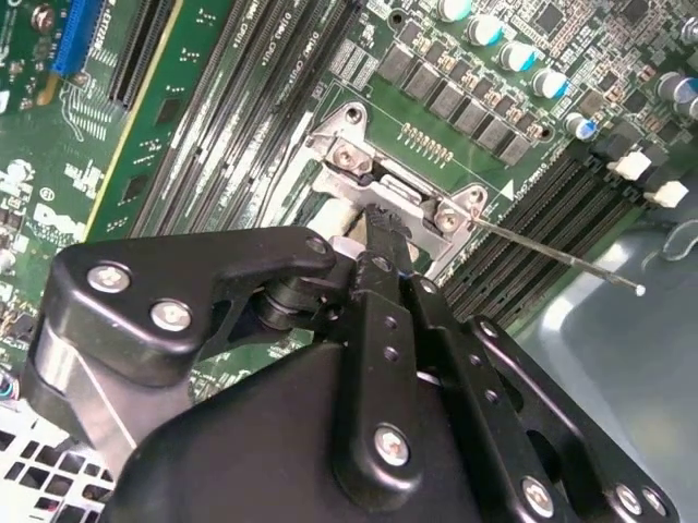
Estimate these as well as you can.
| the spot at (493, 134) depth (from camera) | 14.6 cm |
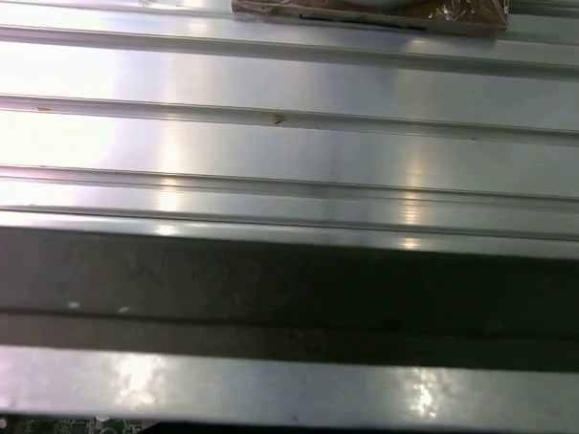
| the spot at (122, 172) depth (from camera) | 21.4 cm |
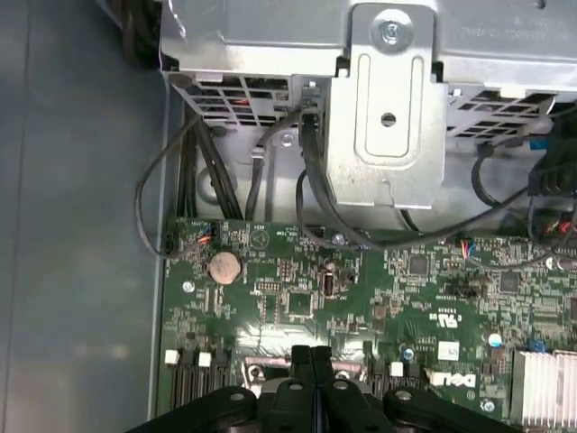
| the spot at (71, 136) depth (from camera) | 12.8 cm |
